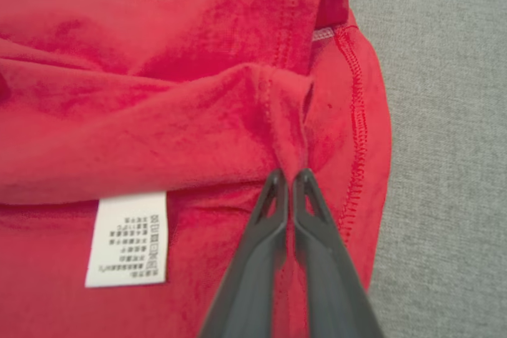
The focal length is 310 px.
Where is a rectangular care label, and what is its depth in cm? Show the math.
Position in the image: (128, 238)
Edges: (123, 197), (128, 285)
Size in pixels = √((128 − 123)² + (285 − 197)²) = 88 px
Actual size ≈ 3.0 cm
Distance = focal length × actual size ÷ size in pixels = 310 × 3.0 ÷ 88 = 10.6 cm
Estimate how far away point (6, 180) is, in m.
0.104
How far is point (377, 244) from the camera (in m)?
0.121
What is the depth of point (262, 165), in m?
0.107
